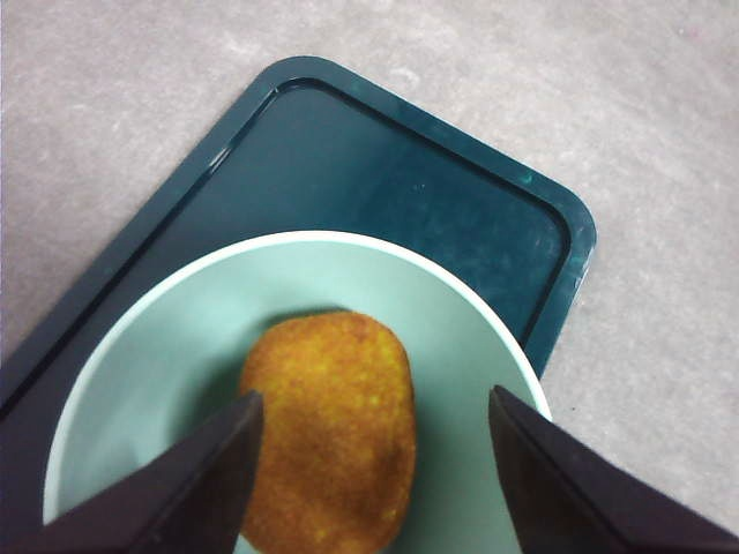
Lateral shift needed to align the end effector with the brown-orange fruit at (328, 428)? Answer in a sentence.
In the left-right direction, the brown-orange fruit at (328, 428) is displaced from the claw by 1.4 centimeters left.
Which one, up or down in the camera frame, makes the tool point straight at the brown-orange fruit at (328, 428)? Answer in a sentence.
In the gripper's camera frame, the direction toward the brown-orange fruit at (328, 428) is down.
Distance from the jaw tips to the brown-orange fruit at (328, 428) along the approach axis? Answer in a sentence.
Projected onto the approach axis, the distance from the fingertips to the brown-orange fruit at (328, 428) comes to 1.1 centimeters.
